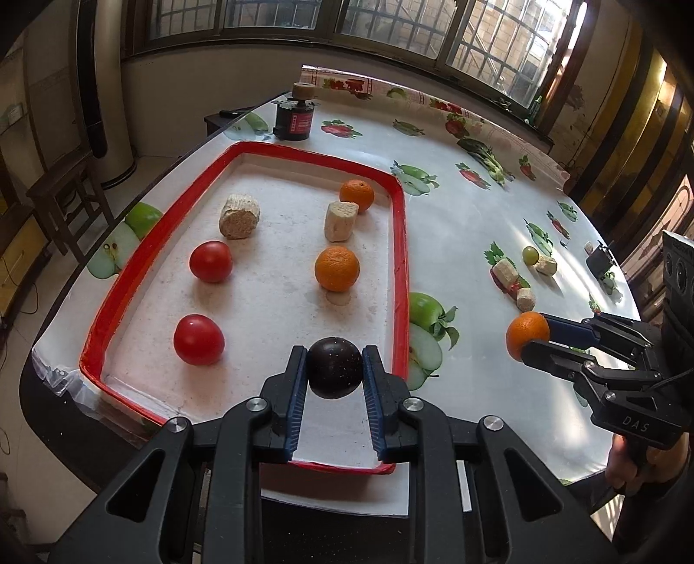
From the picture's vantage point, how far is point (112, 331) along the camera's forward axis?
14.0cm

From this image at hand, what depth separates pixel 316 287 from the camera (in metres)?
0.21

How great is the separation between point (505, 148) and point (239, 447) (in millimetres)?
859

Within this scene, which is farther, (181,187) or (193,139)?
(193,139)

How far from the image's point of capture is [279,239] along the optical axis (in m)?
0.24

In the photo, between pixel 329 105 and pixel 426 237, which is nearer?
pixel 426 237

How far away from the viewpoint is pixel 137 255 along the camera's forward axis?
16.2cm

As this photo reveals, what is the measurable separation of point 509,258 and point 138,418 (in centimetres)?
42.2

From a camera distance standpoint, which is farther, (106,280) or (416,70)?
(416,70)

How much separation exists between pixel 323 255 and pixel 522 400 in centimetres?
22.7

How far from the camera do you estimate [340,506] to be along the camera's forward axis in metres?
0.12

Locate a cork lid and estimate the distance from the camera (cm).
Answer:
(303, 91), 31.1 cm

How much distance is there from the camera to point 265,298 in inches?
7.79

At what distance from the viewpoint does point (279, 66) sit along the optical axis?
1043 millimetres

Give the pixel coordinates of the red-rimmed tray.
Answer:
(400, 243)

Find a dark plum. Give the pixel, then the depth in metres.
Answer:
(334, 367), 0.112 metres

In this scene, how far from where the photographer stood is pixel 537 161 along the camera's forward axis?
1.906ft

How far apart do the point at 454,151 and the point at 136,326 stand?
0.64m

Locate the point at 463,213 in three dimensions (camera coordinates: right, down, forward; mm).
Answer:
(186, -101, 340)

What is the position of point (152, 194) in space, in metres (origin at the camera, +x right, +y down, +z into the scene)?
(-0.183, -0.091, 0.214)
